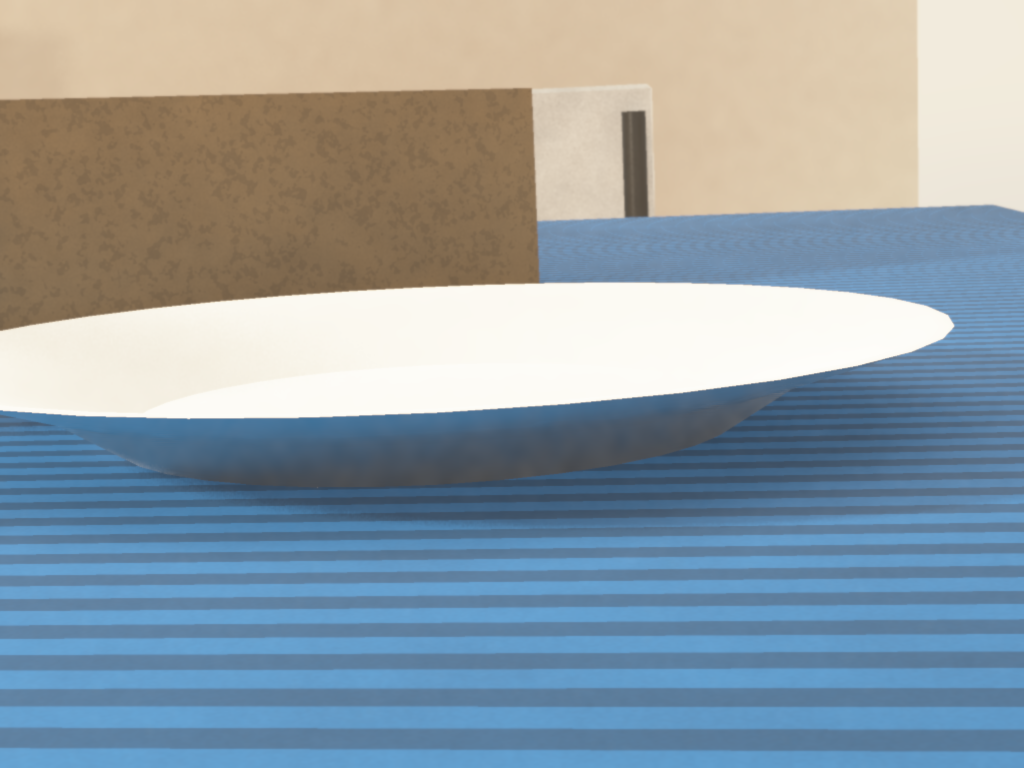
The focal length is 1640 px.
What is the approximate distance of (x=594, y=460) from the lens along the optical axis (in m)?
0.273

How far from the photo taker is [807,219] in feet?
3.391

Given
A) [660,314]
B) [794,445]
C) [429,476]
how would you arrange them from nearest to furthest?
1. [429,476]
2. [794,445]
3. [660,314]

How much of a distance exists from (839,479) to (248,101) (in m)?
0.333

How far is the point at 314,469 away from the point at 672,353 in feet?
0.411

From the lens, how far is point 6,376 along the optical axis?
325 mm

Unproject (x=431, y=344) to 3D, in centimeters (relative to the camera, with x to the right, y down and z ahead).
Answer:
(-1.9, -1.0, 39.6)

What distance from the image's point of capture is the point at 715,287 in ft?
1.304

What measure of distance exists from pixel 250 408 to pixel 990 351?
183 mm

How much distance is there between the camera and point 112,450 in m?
0.288

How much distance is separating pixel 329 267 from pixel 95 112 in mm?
95

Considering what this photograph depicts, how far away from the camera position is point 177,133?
532mm

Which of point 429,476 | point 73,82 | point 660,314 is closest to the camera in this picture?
point 429,476

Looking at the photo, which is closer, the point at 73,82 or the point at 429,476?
the point at 429,476

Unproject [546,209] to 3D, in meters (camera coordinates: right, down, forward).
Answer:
(0.040, -0.202, 1.891)

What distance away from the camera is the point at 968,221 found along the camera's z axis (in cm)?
94.0

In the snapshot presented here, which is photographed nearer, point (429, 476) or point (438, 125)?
point (429, 476)

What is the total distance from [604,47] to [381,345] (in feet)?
15.389

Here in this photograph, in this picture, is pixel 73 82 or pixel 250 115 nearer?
pixel 250 115

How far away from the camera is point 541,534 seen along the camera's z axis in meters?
0.232

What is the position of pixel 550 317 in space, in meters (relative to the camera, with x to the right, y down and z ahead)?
(0.009, -0.016, 0.403)

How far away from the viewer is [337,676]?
0.173 m

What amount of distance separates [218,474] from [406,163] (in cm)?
31.4
